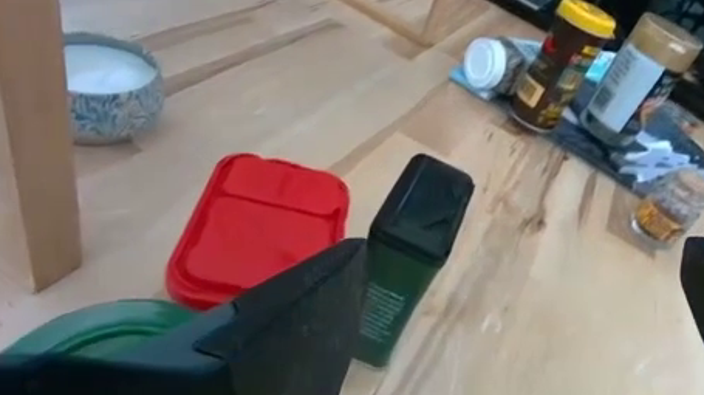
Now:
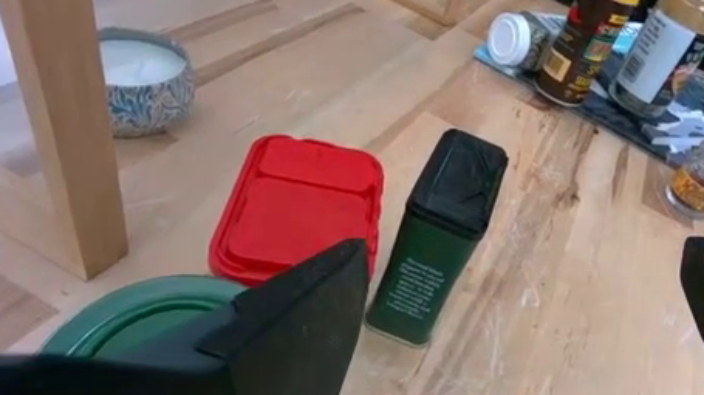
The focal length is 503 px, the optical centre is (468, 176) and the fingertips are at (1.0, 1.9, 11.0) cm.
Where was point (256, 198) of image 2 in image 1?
[218, 218]
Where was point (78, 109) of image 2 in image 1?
[37, 112]
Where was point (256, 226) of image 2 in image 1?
[216, 248]
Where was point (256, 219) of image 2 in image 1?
[216, 240]
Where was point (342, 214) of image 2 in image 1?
[305, 237]
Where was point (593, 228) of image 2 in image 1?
[557, 254]
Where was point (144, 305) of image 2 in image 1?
[96, 330]
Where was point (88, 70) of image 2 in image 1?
[51, 74]
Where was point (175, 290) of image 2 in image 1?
[128, 315]
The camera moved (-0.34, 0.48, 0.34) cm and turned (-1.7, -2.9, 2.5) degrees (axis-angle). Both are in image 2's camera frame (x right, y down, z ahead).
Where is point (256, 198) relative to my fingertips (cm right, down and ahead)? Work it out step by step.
Same point in image 1: (218, 218)
Lens distortion: small
Without the rotation = (218, 218) rotated by (1.7, 2.9, -2.5) degrees = (251, 212)
Disparity in y = 212 - 198 = 14 px
Pixels from centre = 212 - 176 = 36 px
Depth = (focal length * move down - pixels from centre * move ahead) / disparity = (503 * 0.48 - 36 * 0.34) / 14 = (241.44 - 12.24) / 14 = 229.2 / 14 = 16.4 cm
Right of the camera = (x - centre x) * depth / focal length = (256 - 468) * 16.4 / 503 = -6.9 cm
Down from the camera = (y - centre y) * depth / focal length = (198 - 176) * 16.4 / 503 = 0.7 cm
From the fingertips = (right, down, depth) - fingertips = (-6.9, 0.7, 16.4) - (1.0, 1.9, 11.0) = (-7.9, -1.2, 5.4) cm
Between the fingers? no
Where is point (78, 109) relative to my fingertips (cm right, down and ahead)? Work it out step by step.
Same point in image 1: (37, 112)
Lens distortion: small
Without the rotation = (37, 112) rotated by (1.7, 2.9, -2.5) degrees = (75, 117)
Disparity in y = 117 - 109 = 8 px, too small to triangulate
Depth ~ 15.6 cm
Right of the camera ~ -12.3 cm
Down from the camera ~ -2.1 cm
From the fingertips = (right, down, depth) - fingertips = (-12.3, -2.1, 15.6) - (1.0, 1.9, 11.0) = (-13.3, -4.0, 4.6) cm
Between the fingers? no
